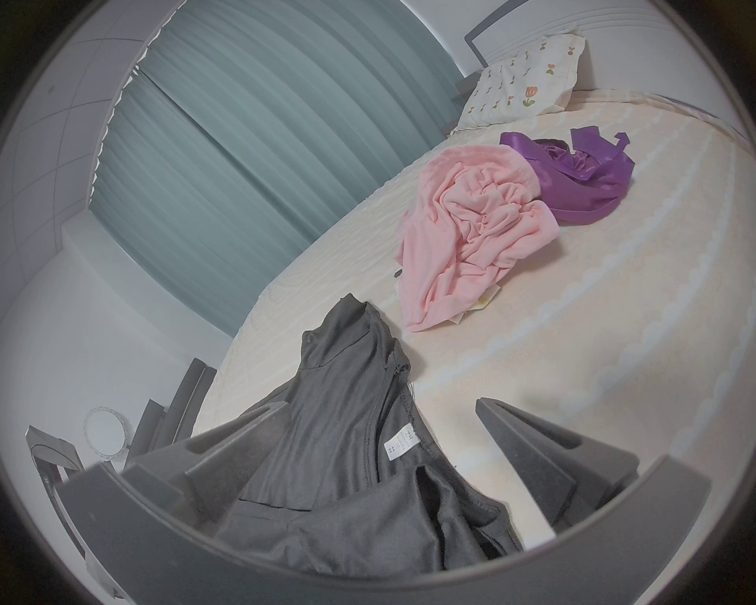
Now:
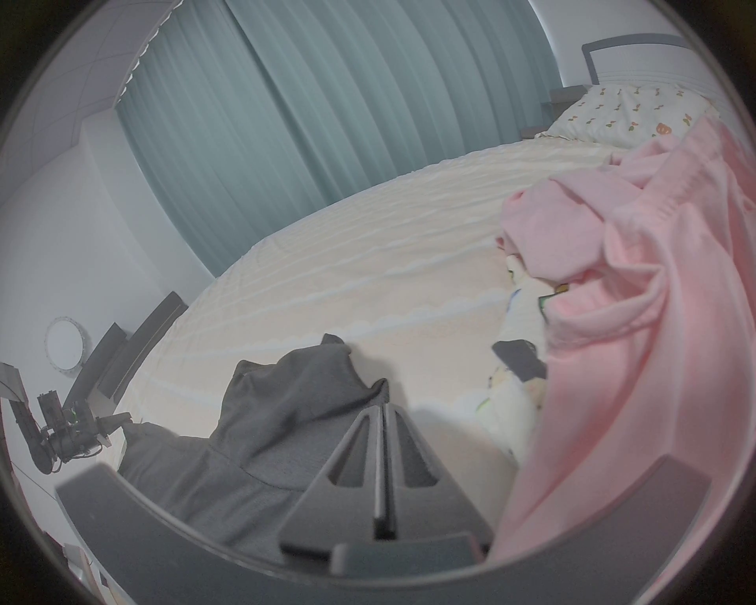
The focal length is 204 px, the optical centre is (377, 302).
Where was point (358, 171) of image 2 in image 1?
[326, 210]
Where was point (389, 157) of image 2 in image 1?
[346, 190]
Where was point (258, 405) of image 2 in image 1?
[319, 338]
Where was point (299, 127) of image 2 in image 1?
[267, 188]
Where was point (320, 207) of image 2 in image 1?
[305, 247]
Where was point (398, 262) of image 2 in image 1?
[364, 265]
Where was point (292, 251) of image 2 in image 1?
[301, 284]
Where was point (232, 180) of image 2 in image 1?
[223, 247]
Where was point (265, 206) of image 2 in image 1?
[258, 260]
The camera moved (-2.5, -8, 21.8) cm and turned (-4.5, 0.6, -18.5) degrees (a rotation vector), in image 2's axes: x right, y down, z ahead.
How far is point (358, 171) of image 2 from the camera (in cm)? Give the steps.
In image 1: (326, 210)
Lens distortion: too large to triangulate
Depth by eye ≈ 109.2 cm
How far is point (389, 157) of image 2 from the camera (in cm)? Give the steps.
In image 1: (346, 190)
Lens distortion: too large to triangulate
Depth by eye ≈ 101.3 cm
